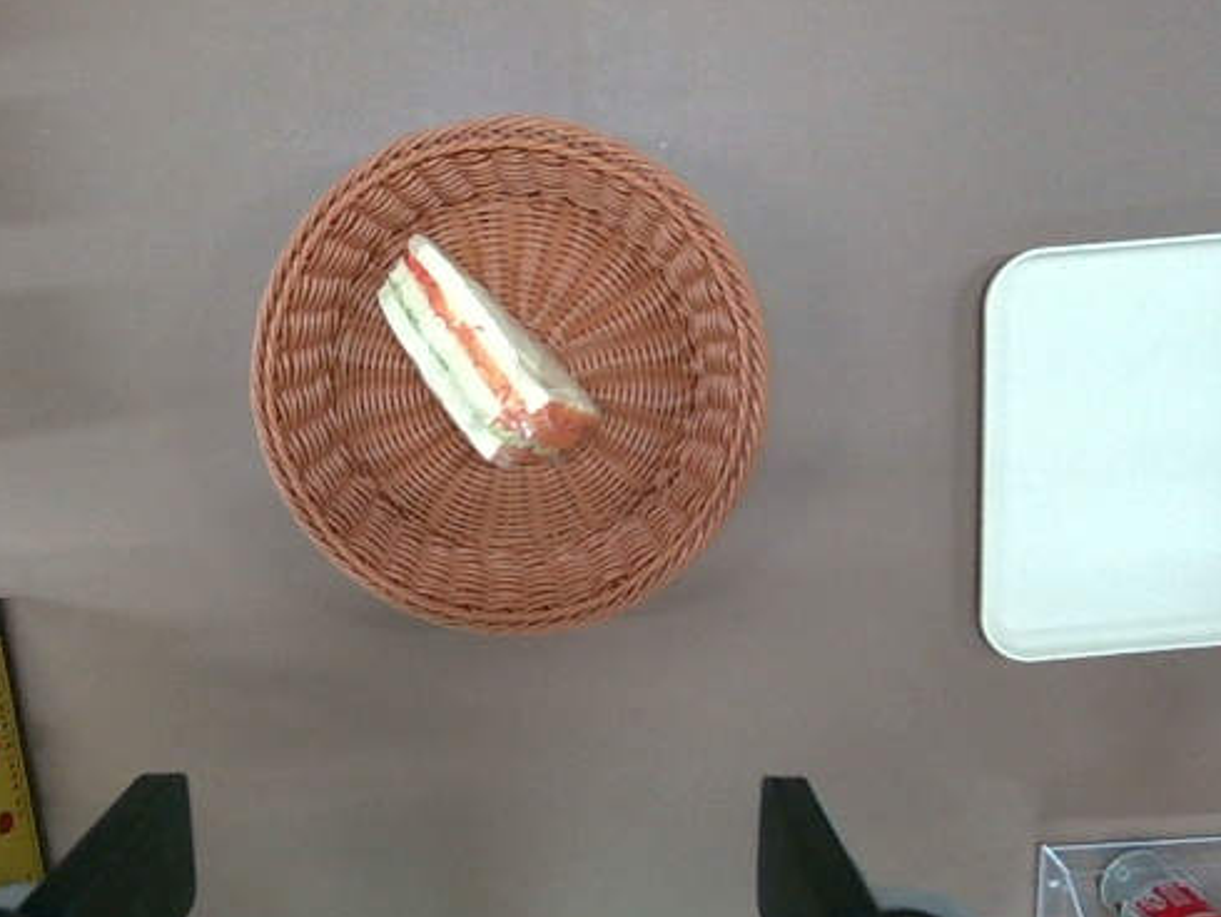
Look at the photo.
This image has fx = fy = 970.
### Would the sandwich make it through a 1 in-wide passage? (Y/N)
N.

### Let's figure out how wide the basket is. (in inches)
Around 11.5 in.

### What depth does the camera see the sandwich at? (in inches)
Around 19.4 in.

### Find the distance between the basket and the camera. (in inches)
Around 22.9 in.

